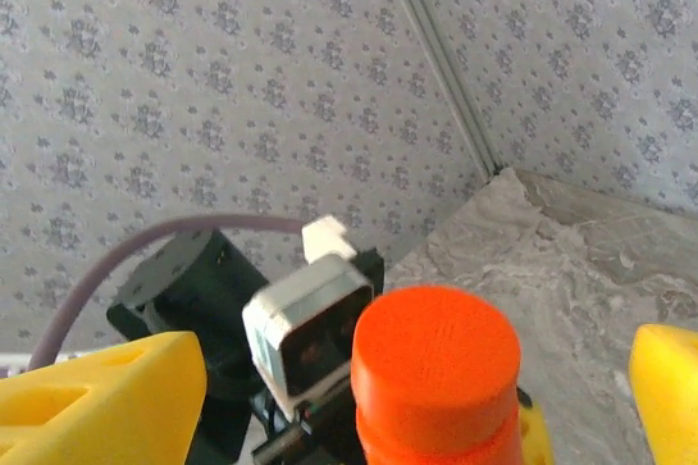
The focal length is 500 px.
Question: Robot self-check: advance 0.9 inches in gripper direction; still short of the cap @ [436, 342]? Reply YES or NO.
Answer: YES

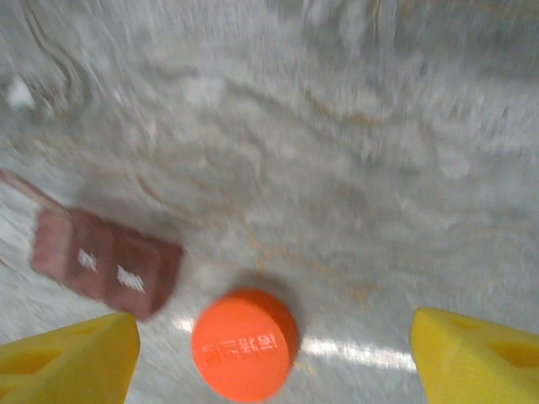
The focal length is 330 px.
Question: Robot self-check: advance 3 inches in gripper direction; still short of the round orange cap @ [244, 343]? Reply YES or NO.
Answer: NO

